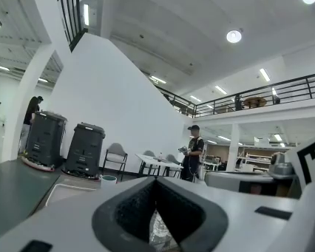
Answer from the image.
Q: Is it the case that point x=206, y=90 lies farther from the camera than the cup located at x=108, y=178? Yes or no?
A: Yes
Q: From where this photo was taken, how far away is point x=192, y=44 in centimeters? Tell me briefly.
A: Looks like 465 centimetres.
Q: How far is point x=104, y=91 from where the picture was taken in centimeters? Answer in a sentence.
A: Point x=104, y=91 sits about 260 centimetres away.
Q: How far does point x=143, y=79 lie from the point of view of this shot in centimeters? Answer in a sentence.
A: Point x=143, y=79 sits about 313 centimetres away.
